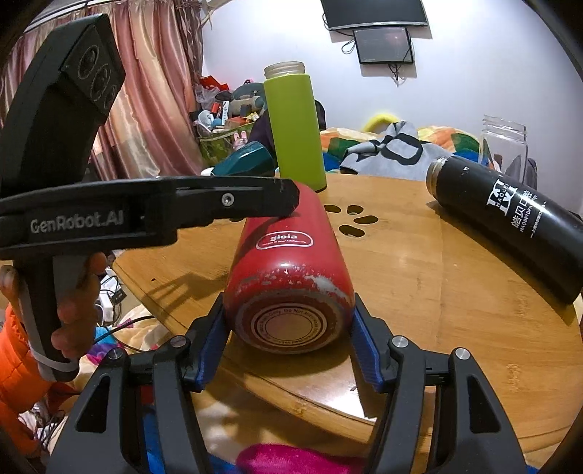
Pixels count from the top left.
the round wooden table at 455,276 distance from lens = 13.4 centimetres.
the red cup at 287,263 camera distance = 8.7 centimetres.
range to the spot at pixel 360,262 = 17.0 centimetres.
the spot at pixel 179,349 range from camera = 7.0 centimetres.
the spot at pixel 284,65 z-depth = 21.9 centimetres.
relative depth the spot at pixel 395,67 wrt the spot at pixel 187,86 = -52.2 centimetres.
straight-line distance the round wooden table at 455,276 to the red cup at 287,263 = 13.6 centimetres.
